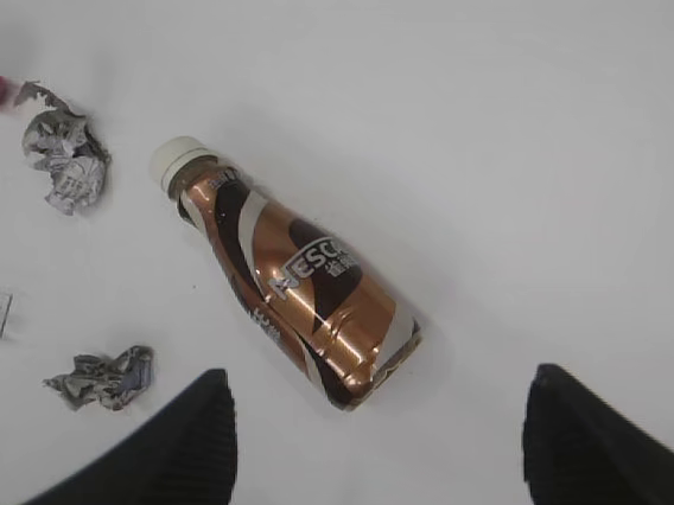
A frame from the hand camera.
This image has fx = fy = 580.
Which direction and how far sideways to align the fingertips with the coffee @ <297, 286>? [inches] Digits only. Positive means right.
-1.3
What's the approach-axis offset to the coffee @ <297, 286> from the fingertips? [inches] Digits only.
5.5
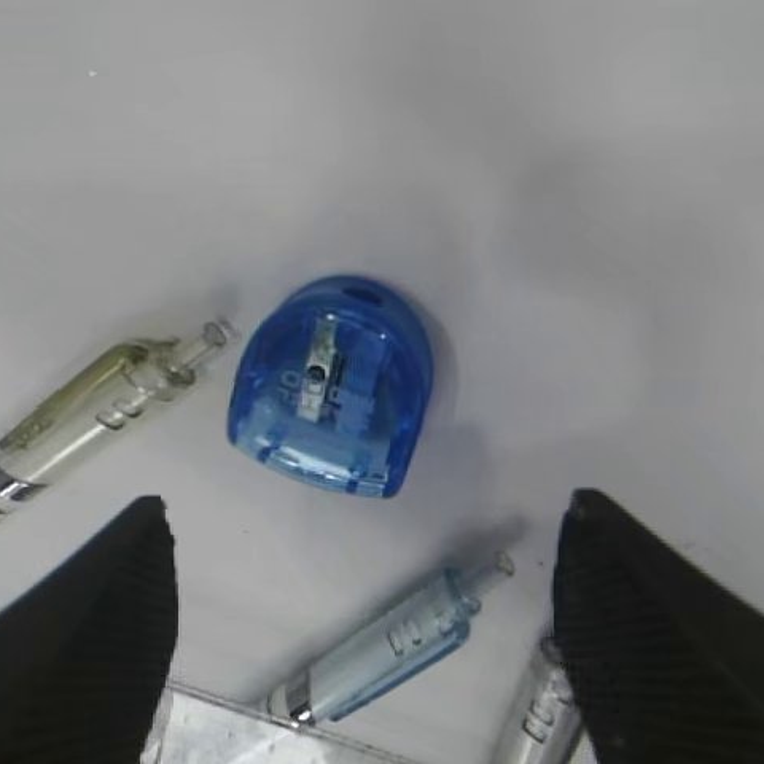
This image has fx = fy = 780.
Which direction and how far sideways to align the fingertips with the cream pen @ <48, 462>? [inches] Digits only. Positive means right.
-2.6
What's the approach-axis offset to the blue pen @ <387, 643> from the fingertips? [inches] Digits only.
1.1
